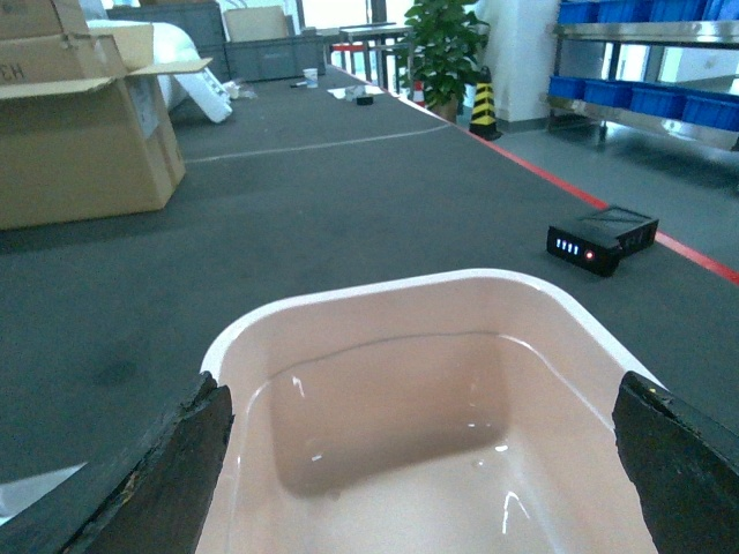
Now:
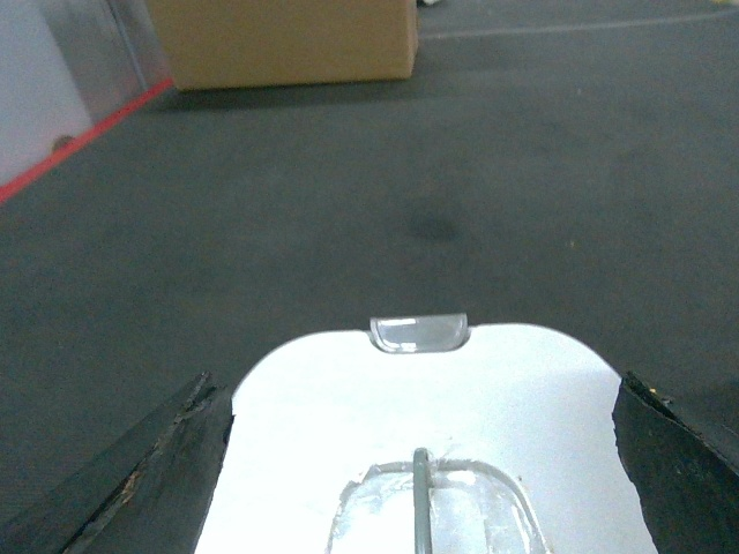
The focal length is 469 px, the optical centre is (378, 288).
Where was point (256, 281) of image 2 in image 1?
out of view
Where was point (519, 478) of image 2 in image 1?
out of view
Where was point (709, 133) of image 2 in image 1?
[377, 245]
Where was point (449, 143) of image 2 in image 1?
[168, 278]
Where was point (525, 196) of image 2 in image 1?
[209, 326]
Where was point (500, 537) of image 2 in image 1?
out of view
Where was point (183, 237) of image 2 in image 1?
out of view
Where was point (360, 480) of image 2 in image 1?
out of view
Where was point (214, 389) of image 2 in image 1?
on the gripper
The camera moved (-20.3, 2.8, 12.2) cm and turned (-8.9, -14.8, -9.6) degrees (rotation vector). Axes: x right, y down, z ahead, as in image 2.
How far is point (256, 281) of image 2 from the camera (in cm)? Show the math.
Same point in image 1: out of view, so can't triangulate
Depth: about 40.5 cm
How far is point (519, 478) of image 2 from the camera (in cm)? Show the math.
Same point in image 1: out of view, so can't triangulate
Depth: about 22.7 cm
